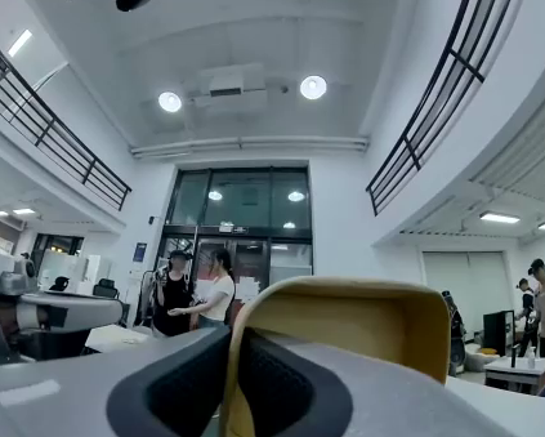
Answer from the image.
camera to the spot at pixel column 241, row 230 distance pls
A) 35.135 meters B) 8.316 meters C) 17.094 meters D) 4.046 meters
D)
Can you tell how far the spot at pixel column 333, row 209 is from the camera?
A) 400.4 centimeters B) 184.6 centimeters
A)
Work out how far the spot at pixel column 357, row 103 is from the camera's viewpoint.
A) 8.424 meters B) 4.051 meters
B)
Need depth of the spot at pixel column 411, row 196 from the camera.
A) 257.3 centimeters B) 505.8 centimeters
A)
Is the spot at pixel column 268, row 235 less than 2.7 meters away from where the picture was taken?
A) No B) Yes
A)
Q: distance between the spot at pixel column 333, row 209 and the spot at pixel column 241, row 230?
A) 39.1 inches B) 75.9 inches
B)
